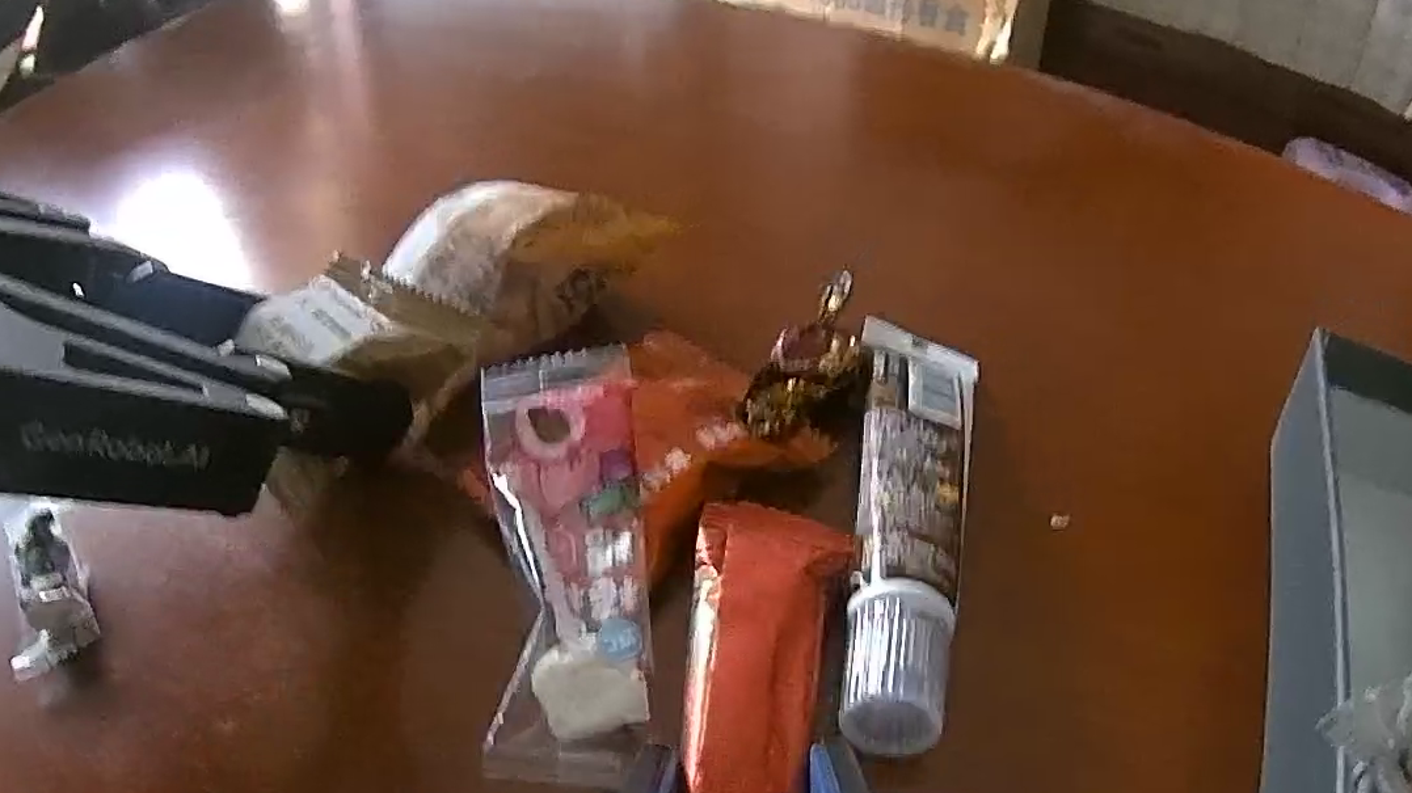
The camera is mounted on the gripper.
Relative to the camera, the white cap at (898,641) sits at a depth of 18.3 centimetres.
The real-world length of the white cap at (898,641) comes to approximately 3.5 centimetres.
